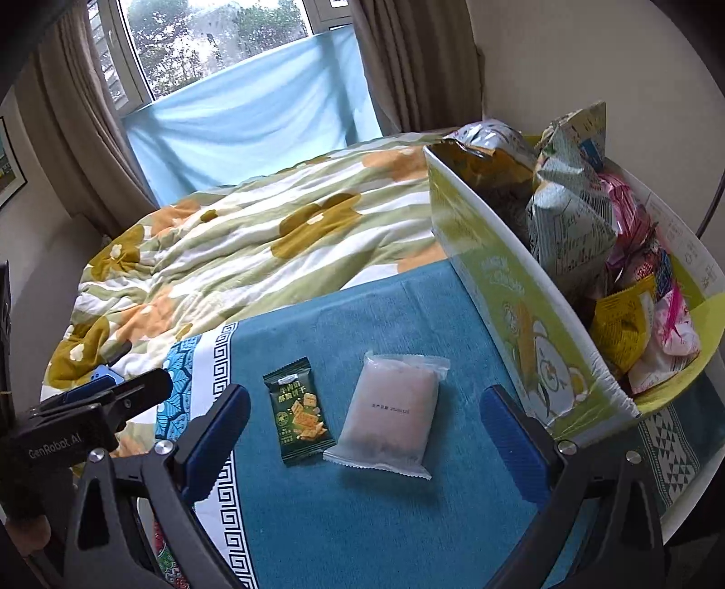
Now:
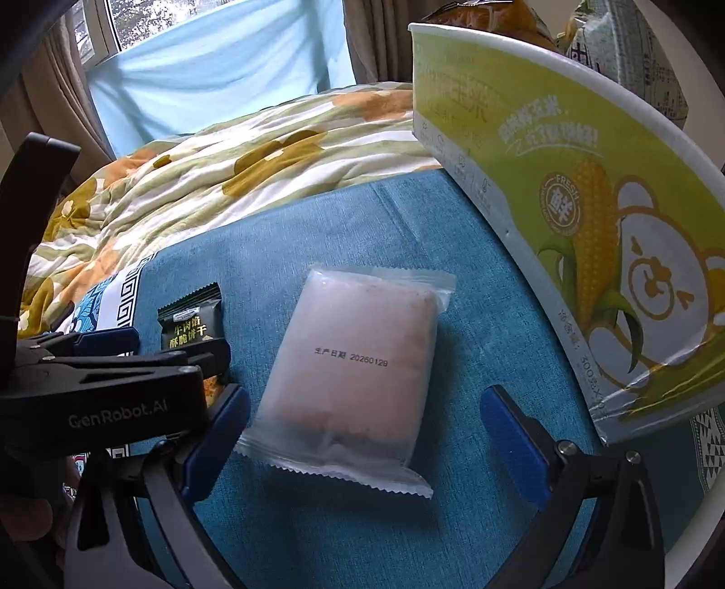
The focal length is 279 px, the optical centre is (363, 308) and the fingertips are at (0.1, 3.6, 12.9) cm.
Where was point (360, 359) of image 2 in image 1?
[395, 409]
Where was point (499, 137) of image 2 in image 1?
[481, 267]
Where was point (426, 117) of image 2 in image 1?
[438, 226]
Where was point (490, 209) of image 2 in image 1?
[479, 306]
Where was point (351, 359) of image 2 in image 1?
[391, 410]
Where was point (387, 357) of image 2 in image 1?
[408, 408]
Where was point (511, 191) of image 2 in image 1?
[489, 302]
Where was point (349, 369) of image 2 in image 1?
[389, 415]
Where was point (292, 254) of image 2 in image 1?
[350, 338]
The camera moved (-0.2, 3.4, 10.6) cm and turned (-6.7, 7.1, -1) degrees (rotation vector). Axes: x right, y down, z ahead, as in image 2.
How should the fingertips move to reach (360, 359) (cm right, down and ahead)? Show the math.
Same point in image 1: (395, 409)
Lens distortion: too large to triangulate
Depth by eye ≈ 11.2 cm
Right of the camera = (x − centre x) × depth ÷ focal length = (360 − 363) × 11.2 ÷ 279 = -0.1 cm
Down from the camera = (y − centre y) × depth ÷ focal length = (359 − 308) × 11.2 ÷ 279 = 2.0 cm
From the fingertips = (right, down, depth) − fingertips = (-0.1, 2.0, 11.2) − (0.1, 3.6, 12.9) = (-0.2, -1.6, -1.7) cm
Would the fingertips close on that exact spot? no
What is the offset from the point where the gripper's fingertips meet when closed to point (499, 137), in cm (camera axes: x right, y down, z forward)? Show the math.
Same point in image 1: (481, 267)
Lens distortion: too large to triangulate
Depth by eye ≈ 11.9 cm
Right of the camera ≈ 7.5 cm
Down from the camera ≈ -9.4 cm
From the fingertips = (right, down, depth) − fingertips = (7.5, -9.4, 11.9) − (0.1, 3.6, 12.9) = (7.4, -13.0, -1.0) cm
Would the fingertips close on that exact spot? no
